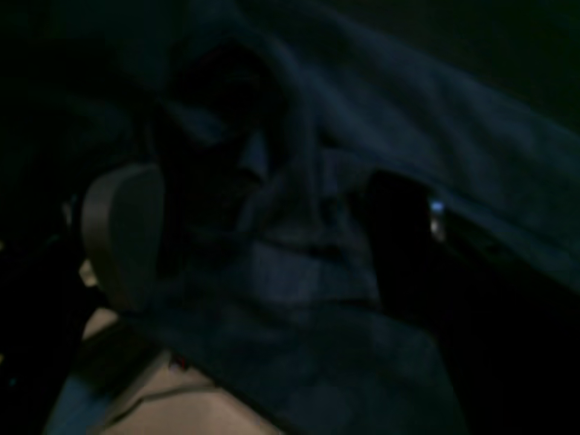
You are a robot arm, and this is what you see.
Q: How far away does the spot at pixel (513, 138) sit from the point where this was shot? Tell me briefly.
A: It's roughly 0.179 m from the lens.
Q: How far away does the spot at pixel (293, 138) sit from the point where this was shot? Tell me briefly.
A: It's roughly 0.167 m from the lens.
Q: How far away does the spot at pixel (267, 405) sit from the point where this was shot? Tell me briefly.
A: It's roughly 0.192 m from the lens.
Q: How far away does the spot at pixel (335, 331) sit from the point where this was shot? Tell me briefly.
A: It's roughly 0.189 m from the lens.
